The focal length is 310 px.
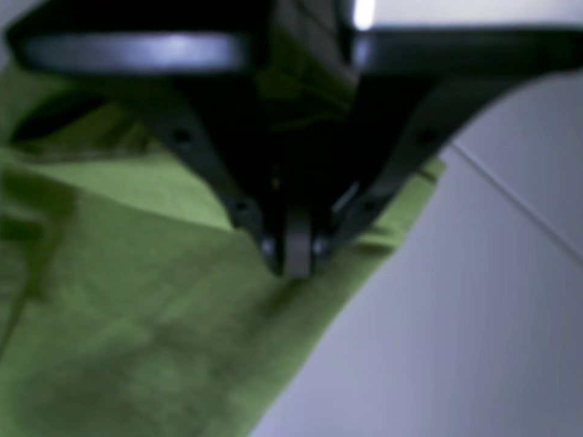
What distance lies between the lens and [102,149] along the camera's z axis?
0.369ft

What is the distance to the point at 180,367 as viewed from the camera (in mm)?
126

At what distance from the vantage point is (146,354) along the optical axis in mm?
127

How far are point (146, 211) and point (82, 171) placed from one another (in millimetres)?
23

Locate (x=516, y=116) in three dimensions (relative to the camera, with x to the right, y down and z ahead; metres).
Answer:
(0.082, -0.037, 0.115)

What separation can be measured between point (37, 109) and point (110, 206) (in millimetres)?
40

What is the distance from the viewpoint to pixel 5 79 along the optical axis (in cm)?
11.9

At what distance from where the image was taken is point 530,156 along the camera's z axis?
0.115 m

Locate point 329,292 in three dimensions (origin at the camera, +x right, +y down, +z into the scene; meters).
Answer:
(0.014, 0.029, 0.119)

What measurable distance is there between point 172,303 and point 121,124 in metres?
0.068

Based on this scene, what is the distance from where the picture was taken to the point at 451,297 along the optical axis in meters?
0.117

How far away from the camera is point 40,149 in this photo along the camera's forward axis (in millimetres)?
115

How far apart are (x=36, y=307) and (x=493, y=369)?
171mm

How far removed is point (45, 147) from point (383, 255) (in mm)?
125

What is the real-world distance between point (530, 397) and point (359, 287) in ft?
0.243

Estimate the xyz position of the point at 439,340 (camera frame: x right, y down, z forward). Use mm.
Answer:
(55, 45, 118)

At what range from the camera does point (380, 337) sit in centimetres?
11.8

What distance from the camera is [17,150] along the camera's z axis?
0.115 m
